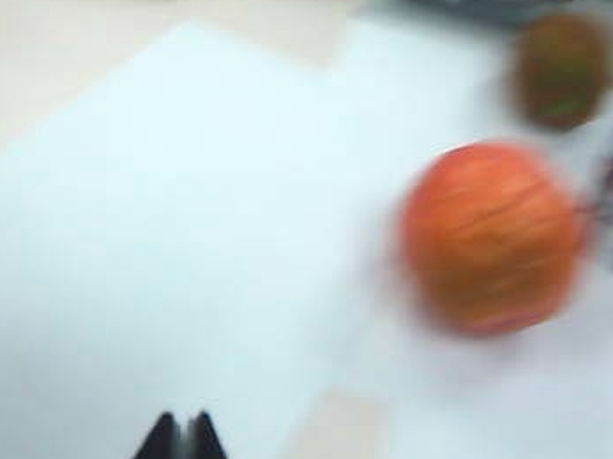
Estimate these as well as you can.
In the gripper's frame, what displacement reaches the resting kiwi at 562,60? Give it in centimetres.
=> In the gripper's own frame, the offset from the fingertips to the resting kiwi at 562,60 is 16.3 cm to the right, 11.7 cm down and 31.6 cm forward.
